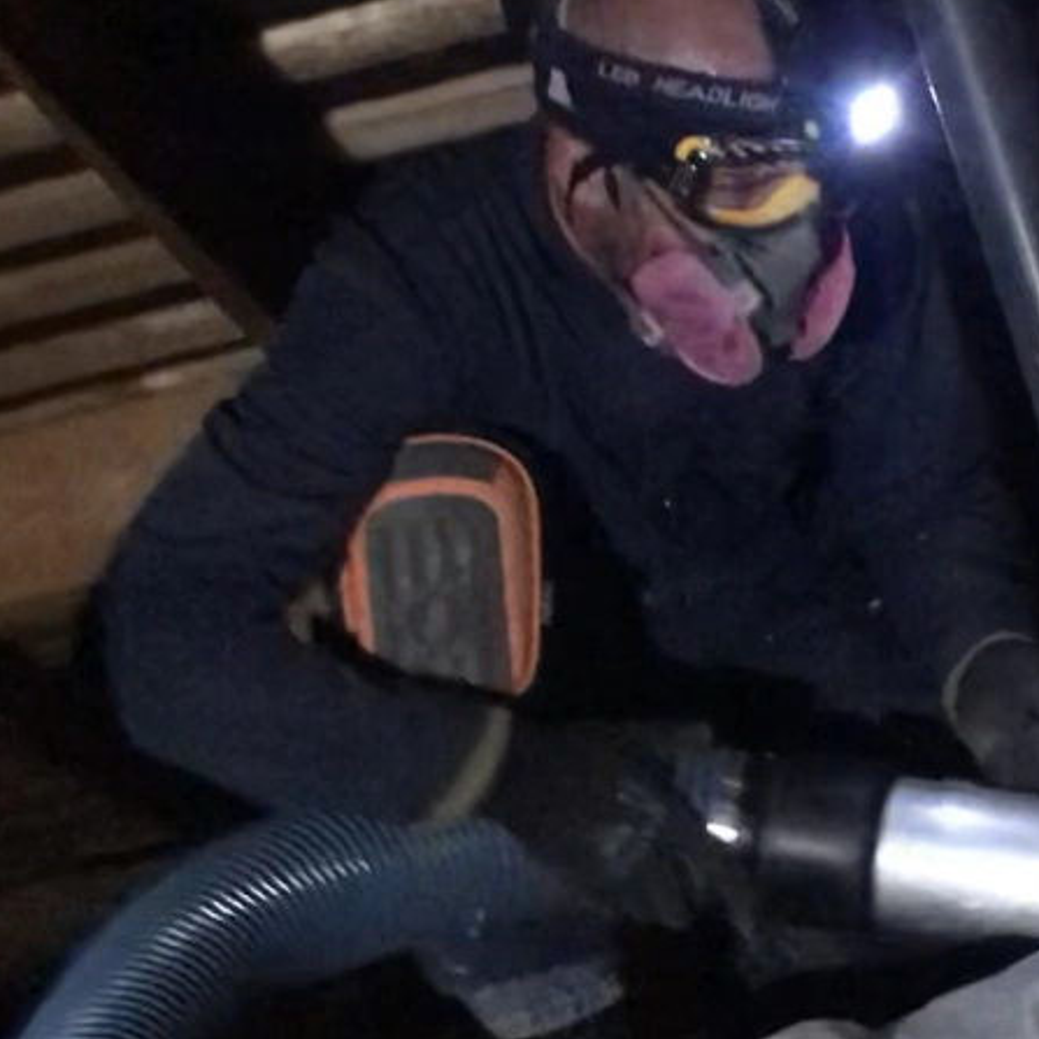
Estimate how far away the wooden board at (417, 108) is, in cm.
201.2
